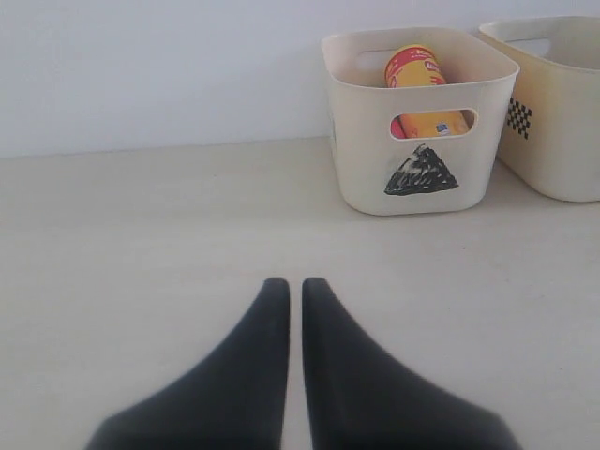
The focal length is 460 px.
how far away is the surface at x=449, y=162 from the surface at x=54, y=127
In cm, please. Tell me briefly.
The direct distance between the surface at x=54, y=127 and the surface at x=449, y=162 works out to 53.8cm.
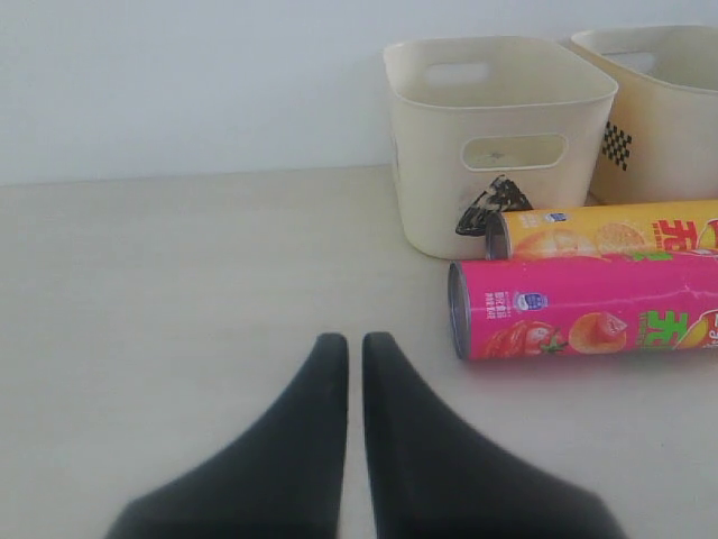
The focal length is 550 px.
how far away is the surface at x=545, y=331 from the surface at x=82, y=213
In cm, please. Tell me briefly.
The direct distance between the surface at x=82, y=213 and the surface at x=545, y=331 works out to 49.2cm.
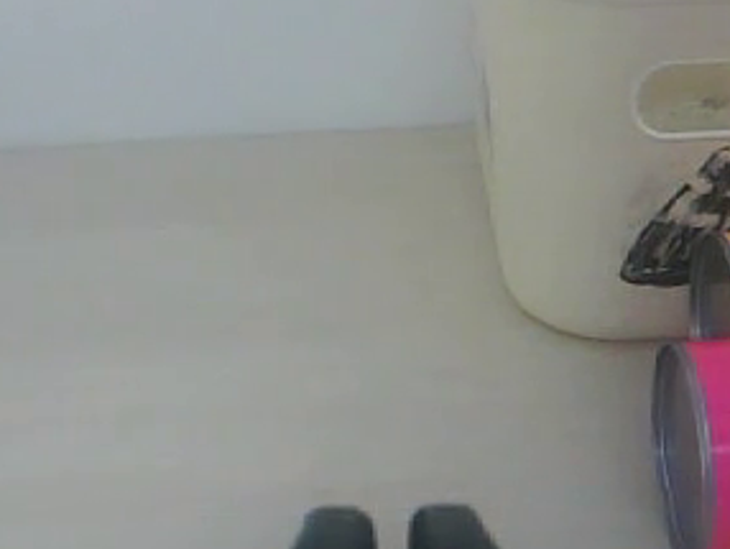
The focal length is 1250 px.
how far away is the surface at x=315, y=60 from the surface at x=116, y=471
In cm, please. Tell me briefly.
The direct distance between the surface at x=116, y=471 and the surface at x=315, y=60 works out to 30.2cm.
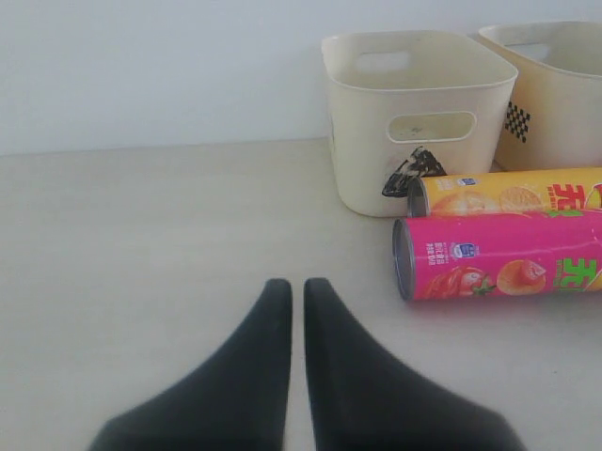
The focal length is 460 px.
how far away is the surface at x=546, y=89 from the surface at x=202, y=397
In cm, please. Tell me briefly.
The direct distance between the surface at x=202, y=397 and the surface at x=546, y=89 works out to 46.0cm.
